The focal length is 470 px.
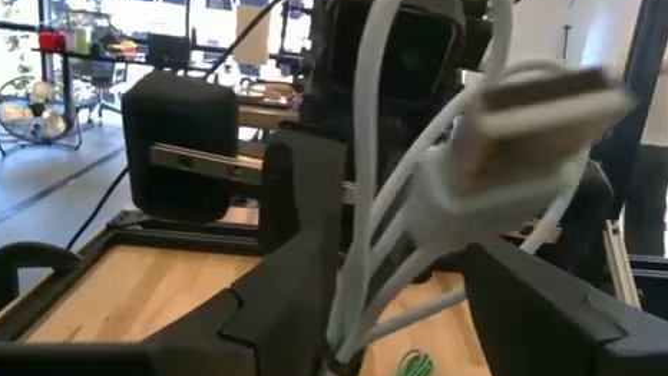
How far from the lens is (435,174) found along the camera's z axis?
102 millimetres

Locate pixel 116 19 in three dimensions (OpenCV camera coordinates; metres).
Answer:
(-1.896, -1.475, 4.069)

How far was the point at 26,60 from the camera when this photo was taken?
4.07 meters

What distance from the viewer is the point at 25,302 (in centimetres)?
51.5

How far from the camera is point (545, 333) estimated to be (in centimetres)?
6.9

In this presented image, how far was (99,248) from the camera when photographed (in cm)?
64.6

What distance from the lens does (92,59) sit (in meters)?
3.76

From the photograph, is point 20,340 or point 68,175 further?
point 68,175

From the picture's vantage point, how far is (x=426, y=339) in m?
0.54

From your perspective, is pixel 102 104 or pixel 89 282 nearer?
pixel 89 282

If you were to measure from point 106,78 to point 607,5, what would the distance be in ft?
13.72

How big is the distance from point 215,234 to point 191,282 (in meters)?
0.12

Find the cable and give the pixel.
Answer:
(364,267)

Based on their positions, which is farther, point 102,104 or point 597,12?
point 102,104

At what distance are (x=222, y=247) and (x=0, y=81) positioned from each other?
4.46 metres

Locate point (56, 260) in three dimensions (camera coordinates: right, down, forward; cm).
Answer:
(-33.3, 8.7, 57.2)

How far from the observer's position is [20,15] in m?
4.01

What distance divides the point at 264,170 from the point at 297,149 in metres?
0.01
